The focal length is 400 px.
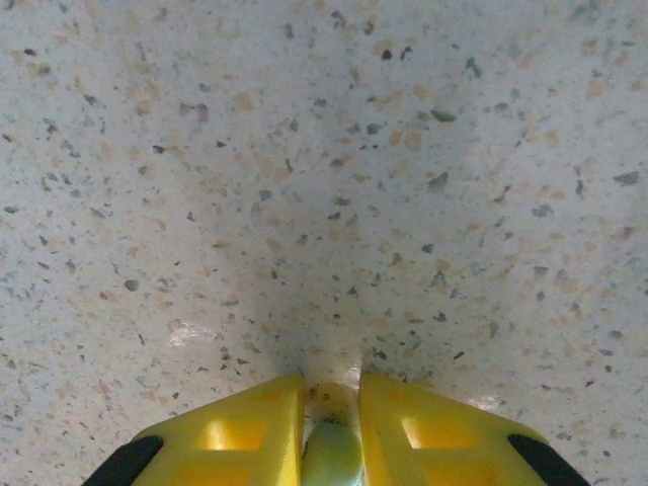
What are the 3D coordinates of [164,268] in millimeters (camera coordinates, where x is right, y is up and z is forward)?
(-36, -5, 89)

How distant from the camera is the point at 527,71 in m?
0.07

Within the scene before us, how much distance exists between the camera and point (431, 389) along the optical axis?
3.51 inches

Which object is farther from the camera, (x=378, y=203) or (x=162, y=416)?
(x=162, y=416)

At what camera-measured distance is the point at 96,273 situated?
0.303 feet

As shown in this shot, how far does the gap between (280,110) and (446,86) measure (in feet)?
0.10

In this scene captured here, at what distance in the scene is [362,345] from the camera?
3.47 inches

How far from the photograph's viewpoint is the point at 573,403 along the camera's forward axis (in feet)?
0.28

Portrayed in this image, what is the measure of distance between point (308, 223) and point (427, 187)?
24 millimetres

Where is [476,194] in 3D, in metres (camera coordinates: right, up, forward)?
(0.028, 0.010, 0.073)

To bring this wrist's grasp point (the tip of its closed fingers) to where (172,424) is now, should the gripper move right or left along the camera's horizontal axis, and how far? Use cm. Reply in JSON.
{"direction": "left", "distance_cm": 2.7}

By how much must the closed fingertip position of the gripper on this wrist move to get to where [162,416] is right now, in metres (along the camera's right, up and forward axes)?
(-0.045, -0.011, 0.012)

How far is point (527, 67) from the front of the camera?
65 millimetres

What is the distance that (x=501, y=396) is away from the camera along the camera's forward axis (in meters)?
0.09

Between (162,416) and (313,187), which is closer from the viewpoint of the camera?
(313,187)

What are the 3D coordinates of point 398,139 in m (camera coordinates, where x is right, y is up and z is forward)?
(0.013, 0.020, 0.072)

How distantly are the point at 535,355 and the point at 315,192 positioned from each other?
5.7 cm

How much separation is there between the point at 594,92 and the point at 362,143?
0.128 ft

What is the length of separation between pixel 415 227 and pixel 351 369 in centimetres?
3.6

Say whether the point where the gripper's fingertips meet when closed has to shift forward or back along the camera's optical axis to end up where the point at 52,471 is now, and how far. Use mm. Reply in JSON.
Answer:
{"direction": "forward", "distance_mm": 27}

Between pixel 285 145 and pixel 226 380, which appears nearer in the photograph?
pixel 285 145

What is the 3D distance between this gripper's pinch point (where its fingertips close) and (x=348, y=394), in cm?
0.4

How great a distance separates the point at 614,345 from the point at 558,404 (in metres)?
0.02

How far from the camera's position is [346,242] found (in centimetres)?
8.0

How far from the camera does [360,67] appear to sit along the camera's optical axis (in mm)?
69
